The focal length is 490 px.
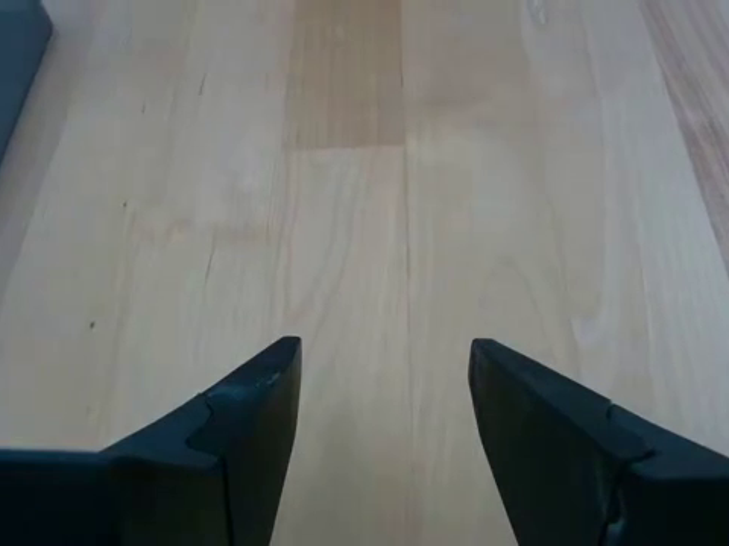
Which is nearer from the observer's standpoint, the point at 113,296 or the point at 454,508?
the point at 454,508

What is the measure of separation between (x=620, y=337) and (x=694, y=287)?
0.029 metres

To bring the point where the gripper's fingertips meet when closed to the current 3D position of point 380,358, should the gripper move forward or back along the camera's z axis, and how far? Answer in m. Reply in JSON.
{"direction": "forward", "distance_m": 0.038}

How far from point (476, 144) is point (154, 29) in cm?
15.5

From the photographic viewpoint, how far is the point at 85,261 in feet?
0.547

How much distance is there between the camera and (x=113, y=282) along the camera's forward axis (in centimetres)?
16.2

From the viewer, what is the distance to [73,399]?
0.477 ft

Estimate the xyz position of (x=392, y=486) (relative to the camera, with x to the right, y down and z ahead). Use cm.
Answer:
(0.7, 5.7, 13.2)

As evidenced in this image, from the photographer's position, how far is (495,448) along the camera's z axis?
92 millimetres

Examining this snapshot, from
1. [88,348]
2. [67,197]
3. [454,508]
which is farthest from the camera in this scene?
[67,197]

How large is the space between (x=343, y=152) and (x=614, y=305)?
0.103 metres

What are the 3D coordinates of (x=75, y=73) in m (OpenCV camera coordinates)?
(-0.128, -0.088, 0.208)

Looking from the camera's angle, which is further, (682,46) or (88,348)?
(682,46)

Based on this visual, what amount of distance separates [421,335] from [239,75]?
5.27 inches

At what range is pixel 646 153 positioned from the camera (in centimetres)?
17.5

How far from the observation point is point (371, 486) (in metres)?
0.132

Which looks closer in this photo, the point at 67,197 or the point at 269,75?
the point at 67,197

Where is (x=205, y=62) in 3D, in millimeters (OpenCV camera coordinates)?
(-68, -90, 207)

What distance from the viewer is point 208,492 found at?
0.057m

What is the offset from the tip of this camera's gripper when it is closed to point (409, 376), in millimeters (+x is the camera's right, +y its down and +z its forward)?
(10, 10, 35)

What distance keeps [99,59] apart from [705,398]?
0.258 m

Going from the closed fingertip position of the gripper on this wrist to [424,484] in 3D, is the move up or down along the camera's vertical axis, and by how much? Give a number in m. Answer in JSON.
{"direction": "down", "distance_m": 0.037}

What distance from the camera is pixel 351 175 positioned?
0.177 meters

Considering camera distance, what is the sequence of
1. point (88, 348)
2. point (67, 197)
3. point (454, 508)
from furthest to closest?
point (67, 197) > point (88, 348) > point (454, 508)

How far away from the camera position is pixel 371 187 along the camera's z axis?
0.175 metres

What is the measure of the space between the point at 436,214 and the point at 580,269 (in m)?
0.048

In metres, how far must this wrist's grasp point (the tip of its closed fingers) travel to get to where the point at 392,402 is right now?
0.037
